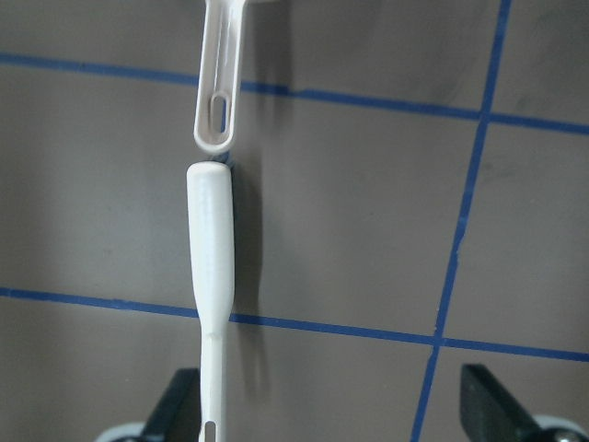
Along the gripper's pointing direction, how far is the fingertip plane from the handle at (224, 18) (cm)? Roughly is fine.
19 centimeters.

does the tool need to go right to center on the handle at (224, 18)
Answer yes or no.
No.

